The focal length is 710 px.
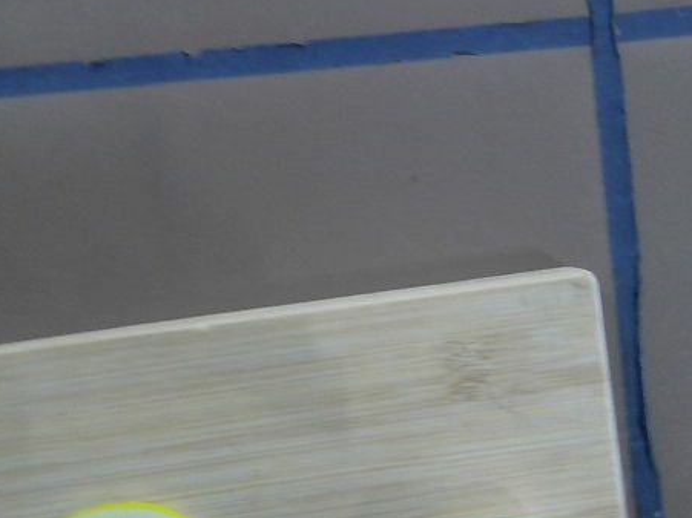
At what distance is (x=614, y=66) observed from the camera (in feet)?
0.775

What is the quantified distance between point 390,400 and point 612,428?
71mm

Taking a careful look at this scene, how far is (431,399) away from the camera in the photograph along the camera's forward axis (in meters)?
0.223

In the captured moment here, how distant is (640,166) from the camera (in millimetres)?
237

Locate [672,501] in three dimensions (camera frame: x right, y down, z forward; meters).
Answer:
(0.108, 0.080, 0.239)

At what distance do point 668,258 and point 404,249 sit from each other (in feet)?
0.289

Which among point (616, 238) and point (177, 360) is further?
point (616, 238)

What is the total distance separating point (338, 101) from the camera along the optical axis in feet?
0.758

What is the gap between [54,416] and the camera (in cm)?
21.3

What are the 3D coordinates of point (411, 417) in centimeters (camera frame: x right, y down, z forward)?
(2.0, 4.9, 22.2)

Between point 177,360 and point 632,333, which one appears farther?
point 632,333

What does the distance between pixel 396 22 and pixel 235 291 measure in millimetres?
102

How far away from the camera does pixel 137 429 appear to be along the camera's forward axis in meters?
0.215

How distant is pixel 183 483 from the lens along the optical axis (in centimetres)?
21.7

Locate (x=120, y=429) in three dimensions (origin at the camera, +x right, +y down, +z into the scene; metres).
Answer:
(-0.068, 0.051, 0.215)

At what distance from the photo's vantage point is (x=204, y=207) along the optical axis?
0.228 m

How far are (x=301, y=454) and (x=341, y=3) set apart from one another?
0.472 ft

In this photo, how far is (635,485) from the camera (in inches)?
9.38

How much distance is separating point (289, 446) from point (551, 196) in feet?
0.382
